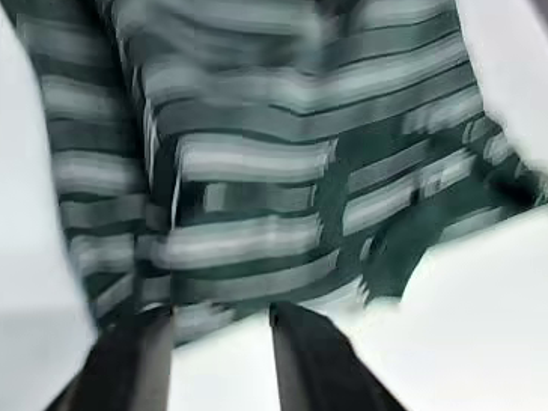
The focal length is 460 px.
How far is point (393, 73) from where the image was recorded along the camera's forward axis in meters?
0.294

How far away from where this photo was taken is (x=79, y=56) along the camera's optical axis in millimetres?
208

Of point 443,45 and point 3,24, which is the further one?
point 443,45

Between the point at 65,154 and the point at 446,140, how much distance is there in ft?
0.736

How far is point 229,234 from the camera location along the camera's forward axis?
193 millimetres

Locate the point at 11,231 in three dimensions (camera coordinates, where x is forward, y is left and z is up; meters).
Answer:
(0.162, 0.097, -0.009)

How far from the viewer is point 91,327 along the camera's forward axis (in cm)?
15.6

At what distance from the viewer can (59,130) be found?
0.189 meters

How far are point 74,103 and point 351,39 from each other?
0.549ft

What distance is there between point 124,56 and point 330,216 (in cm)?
12.1

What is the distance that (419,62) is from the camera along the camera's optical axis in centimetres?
30.9

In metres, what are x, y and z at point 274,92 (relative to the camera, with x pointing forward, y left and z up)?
(0.241, 0.000, 0.057)

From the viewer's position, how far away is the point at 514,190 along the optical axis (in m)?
0.311

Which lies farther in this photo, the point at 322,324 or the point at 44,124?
the point at 44,124

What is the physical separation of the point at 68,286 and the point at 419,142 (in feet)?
0.713

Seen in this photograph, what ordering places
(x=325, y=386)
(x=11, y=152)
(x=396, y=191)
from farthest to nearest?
(x=396, y=191) → (x=11, y=152) → (x=325, y=386)

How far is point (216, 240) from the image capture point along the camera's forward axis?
0.189m

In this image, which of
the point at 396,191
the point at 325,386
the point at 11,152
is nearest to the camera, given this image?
the point at 325,386

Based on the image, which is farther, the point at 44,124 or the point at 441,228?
the point at 441,228

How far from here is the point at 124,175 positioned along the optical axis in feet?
0.625

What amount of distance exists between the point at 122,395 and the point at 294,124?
195 millimetres

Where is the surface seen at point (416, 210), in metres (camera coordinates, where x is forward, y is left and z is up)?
(0.267, -0.080, -0.003)
